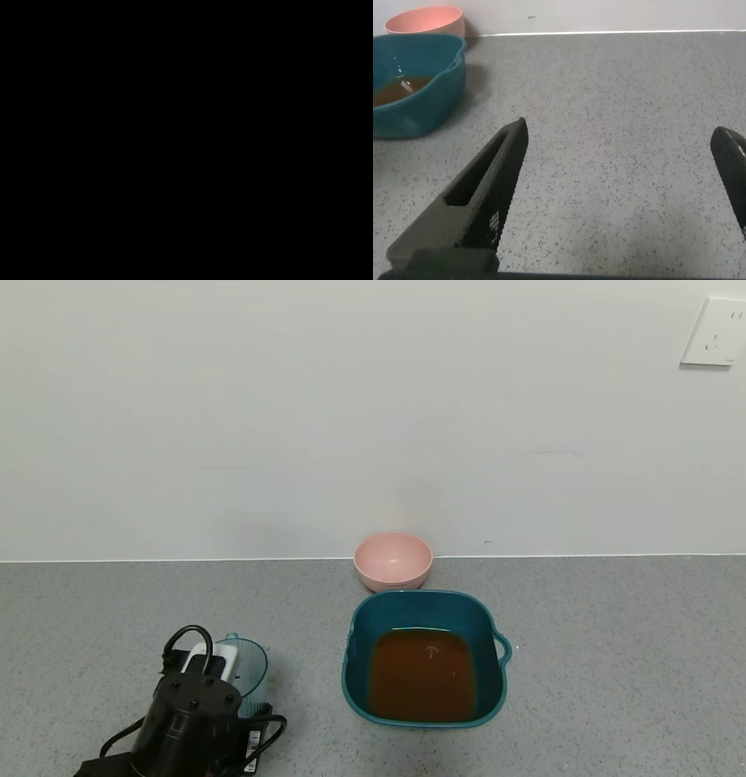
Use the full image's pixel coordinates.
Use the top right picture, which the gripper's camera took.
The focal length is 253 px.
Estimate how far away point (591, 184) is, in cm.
30.5
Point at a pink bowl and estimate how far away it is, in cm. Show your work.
Position in the image: (424, 19)
Edge pixels: (391, 18), (464, 21)
Size in pixels = sqrt((464 - 391)^2 + (21 - 18)^2) = 73 px
Physical size: about 15.4 cm
Depth = focal length * physical size / size in pixels = 253 * 15.4 / 73 = 53.4 cm
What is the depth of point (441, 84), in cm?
35.2
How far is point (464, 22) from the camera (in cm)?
55.2
